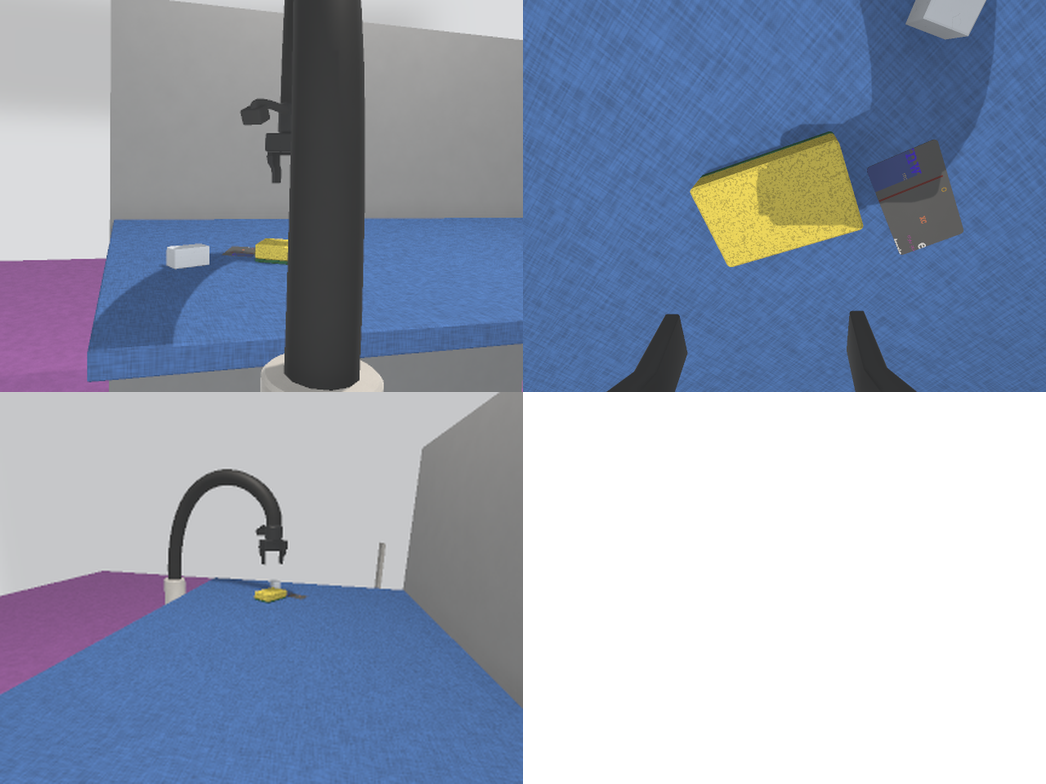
How far apart, point to point, are the card seen at <916, 197> and the sponge seen at <779, 200>? Give it in cm. Straight-line distance, the card seen at <916, 197> to the sponge seen at <779, 200>: 11.0cm.
Compute the norm of the vector from point <585, 348> to point <1004, 240>. Give it in cm. The real-world distance between point <585, 348> and point <1004, 240> is approximately 40.7cm.
So how far away from us is the card seen at <916, 197> in this picture? Give it in cm. The distance between the lens and the card seen at <916, 197> is 24.4cm.
How much distance separates the camera from the sponge seen at <779, 200>? Give it in cm. The depth of the sponge seen at <779, 200> is 21.5cm.
Would you say point <722, 361> lies more than 70cm from where the camera is? Write 1 for yes and 0 for no. 0
